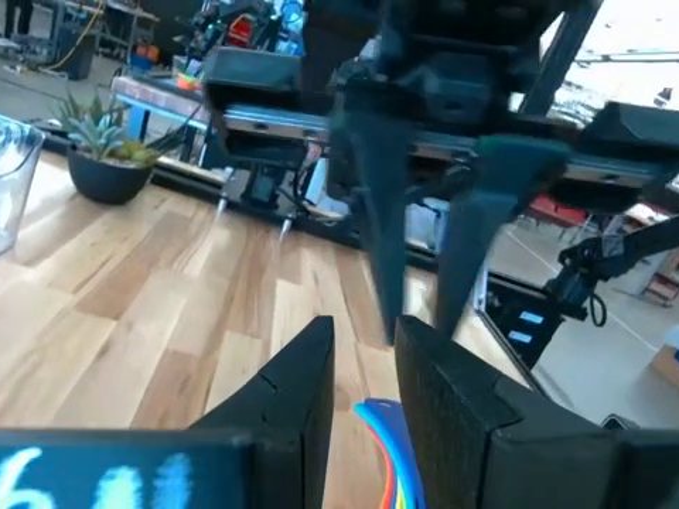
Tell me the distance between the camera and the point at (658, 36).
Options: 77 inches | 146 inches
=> 146 inches
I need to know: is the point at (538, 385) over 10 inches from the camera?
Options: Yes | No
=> Yes
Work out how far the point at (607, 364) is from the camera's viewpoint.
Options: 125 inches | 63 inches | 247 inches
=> 125 inches
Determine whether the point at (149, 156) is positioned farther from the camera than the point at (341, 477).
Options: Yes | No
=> Yes
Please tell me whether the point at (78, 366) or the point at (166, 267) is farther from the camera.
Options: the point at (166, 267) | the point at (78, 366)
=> the point at (166, 267)
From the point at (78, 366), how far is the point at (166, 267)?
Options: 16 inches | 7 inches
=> 7 inches
